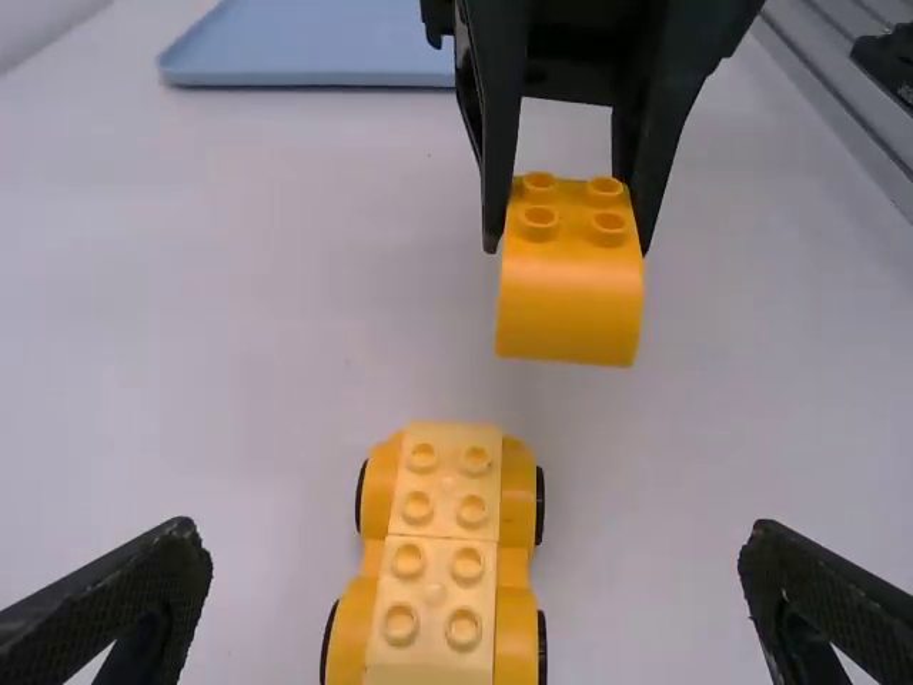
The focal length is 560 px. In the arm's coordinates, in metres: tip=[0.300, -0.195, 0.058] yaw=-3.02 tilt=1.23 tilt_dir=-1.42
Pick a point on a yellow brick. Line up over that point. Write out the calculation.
Yellow brick: at (432, 621)
Spot straight below the gripper: (488, 651)
Offset right in the image ≈ -0.013 m
Offset up in the image ≈ 0.007 m
Image right, in the arm's axes = (cos(yaw), sin(yaw)) = (cos(-3.02), sin(-3.02)) = (-0.993, -0.121)
Image up, in the arm's axes = (-sin(yaw), cos(yaw)) = (0.121, -0.993)
Move = offset right · image right + offset up · image up = -0.013 · (-0.993, -0.121) + 0.007 · (0.121, -0.993) = (0.014, -0.005) m
New position = tip + move = (0.300, -0.195) + (0.014, -0.005) = (0.314, -0.200) m
Distance to move = √(0.014² + (-0.005)²) = 0.015 m
Lined up already (within 0.02 m)? 0.015 < 0.02, so yes
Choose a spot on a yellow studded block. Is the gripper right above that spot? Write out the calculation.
Yellow studded block: at (572, 263)
Spot straight below the gripper: (488, 651)
Offset right in the image ≈ 0.023 m
Offset up in the image ≈ 0.056 m
Image right, in the arm's axes = (cos(yaw), sin(yaw)) = (cos(-3.02), sin(-3.02)) = (-0.993, -0.121)
Image up, in the arm's axes = (-sin(yaw), cos(yaw)) = (0.121, -0.993)
Move = offset right · image right + offset up · image up = 0.023 · (-0.993, -0.121) + 0.056 · (0.121, -0.993) = (-0.016, -0.058) m
New position = tip + move = (0.300, -0.195) + (-0.016, -0.058) = (0.284, -0.253) m
Distance to move = √((-0.016)² + (-0.058)²) = 0.060 m
Lined up (within 0.02 m)? 0.060 ≥ 0.02, so no
